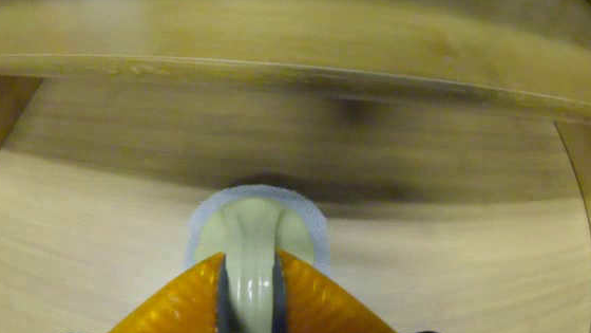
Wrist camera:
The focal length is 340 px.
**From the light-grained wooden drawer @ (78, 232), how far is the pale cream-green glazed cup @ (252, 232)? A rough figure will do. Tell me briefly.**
About 12cm, straight-line.

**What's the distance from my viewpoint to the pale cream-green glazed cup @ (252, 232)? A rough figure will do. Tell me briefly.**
About 15cm.

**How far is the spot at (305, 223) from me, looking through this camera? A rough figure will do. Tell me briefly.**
16cm, roughly.

